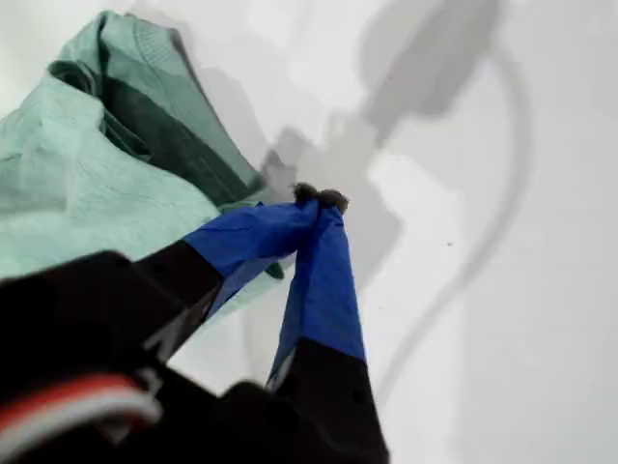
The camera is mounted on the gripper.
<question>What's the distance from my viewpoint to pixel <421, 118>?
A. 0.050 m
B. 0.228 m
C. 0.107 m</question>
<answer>B.</answer>
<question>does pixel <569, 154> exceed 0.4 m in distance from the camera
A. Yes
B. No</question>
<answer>B.</answer>
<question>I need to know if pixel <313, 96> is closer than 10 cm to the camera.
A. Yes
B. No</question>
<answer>B.</answer>
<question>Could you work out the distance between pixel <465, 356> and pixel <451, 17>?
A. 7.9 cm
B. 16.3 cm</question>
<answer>B.</answer>
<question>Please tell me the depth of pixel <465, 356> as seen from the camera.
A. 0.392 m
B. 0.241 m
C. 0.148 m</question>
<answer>B.</answer>
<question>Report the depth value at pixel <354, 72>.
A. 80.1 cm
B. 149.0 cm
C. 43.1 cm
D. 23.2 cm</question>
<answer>D.</answer>
